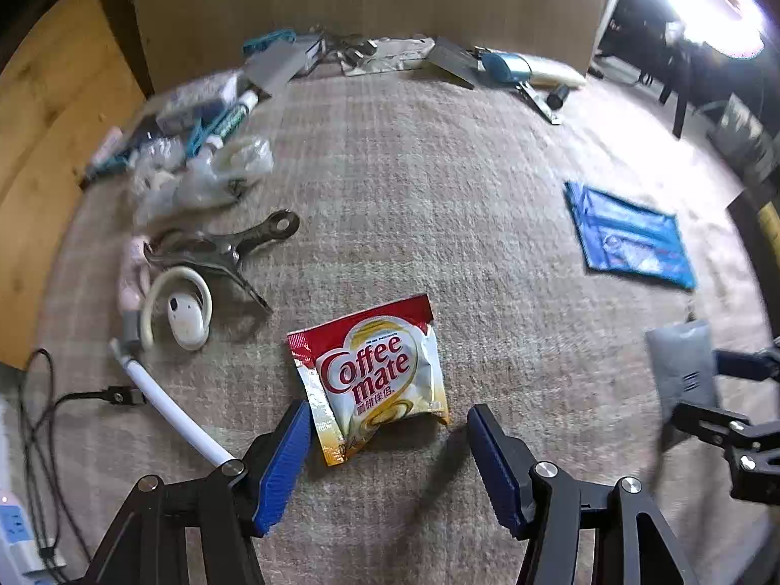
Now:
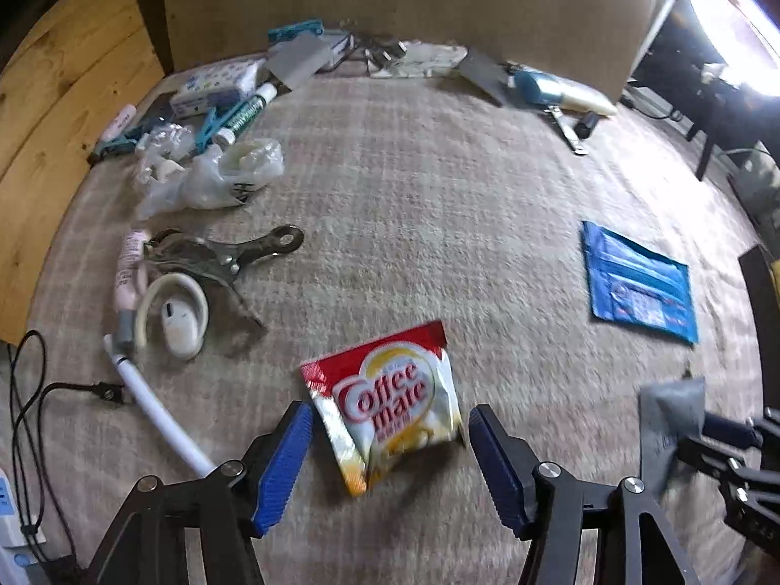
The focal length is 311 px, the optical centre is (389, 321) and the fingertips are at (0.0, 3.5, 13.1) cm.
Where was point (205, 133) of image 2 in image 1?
[194, 143]
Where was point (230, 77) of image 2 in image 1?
[211, 90]
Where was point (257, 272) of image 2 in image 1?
[256, 260]
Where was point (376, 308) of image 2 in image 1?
[376, 279]
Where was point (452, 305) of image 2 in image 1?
[449, 267]
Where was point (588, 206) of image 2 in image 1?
[569, 169]
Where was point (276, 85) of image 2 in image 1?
[256, 92]
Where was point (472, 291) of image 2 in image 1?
[468, 254]
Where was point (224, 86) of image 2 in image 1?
[206, 99]
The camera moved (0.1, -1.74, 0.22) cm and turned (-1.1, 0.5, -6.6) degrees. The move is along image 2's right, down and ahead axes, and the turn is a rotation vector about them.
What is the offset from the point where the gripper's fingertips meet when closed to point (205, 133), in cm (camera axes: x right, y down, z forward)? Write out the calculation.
Same point in image 1: (194, 143)
Lens distortion: too large to triangulate
Depth ≈ 16.2 cm
Right of the camera ≈ -13.1 cm
Down from the camera ≈ -13.4 cm
From the fingertips = (right, down, depth) − fingertips = (-13.1, -13.4, 16.2) − (0.0, 3.5, 13.1) = (-13.1, -16.9, 3.1) cm
Between the fingers? no
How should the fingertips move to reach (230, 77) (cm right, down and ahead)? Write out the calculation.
Same point in image 1: (211, 90)
Lens distortion: too large to triangulate
Depth ≈ 16.2 cm
Right of the camera ≈ -12.4 cm
Down from the camera ≈ -19.1 cm
From the fingertips = (right, down, depth) − fingertips = (-12.4, -19.1, 16.2) − (0.0, 3.5, 13.1) = (-12.4, -22.6, 3.1) cm
Between the fingers? no
